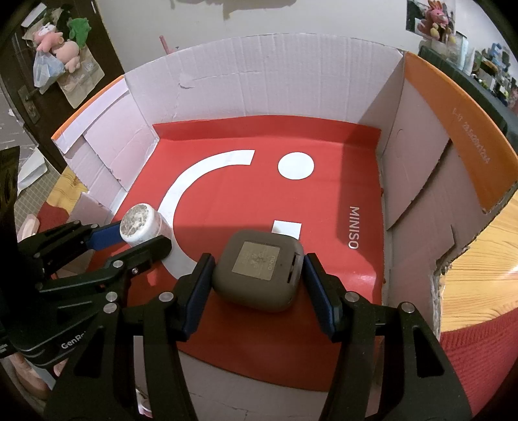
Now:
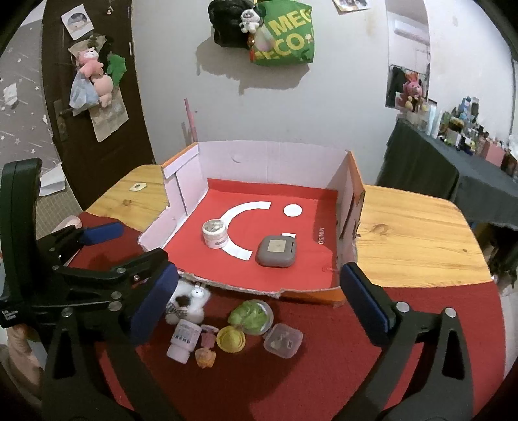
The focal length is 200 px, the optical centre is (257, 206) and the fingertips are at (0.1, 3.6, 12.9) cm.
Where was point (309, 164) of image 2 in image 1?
[323, 75]
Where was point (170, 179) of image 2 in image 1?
[76, 150]
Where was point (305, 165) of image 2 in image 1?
[314, 78]
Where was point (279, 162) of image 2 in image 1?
[262, 75]
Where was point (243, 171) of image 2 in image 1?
[202, 101]
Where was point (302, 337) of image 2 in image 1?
out of view
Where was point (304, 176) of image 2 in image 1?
[314, 100]
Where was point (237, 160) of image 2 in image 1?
[187, 85]
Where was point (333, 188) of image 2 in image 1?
[374, 123]
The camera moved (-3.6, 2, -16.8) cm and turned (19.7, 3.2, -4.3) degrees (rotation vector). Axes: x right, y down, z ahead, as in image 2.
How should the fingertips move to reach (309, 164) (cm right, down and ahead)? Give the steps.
In image 1: (323, 75)
Lens distortion: too large to triangulate
Depth ≈ 32.6 cm
Right of the camera ≈ 8.8 cm
Down from the camera ≈ -7.1 cm
From the fingertips = (right, down, depth) − fingertips = (8.8, -7.1, 32.6) − (0.1, 3.6, 12.9) = (8.7, -10.7, 19.7) cm
Would closing now pinch that exact spot? no
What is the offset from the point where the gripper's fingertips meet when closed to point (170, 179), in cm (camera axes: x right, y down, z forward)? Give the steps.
In image 1: (76, 150)
Lens distortion: too large to triangulate
Depth ≈ 29.9 cm
Right of the camera ≈ -14.0 cm
Down from the camera ≈ -4.3 cm
From the fingertips = (right, down, depth) − fingertips = (-14.0, -4.3, 29.9) − (0.1, 3.6, 12.9) = (-14.1, -7.9, 17.0) cm
Would closing now pinch that exact spot? no
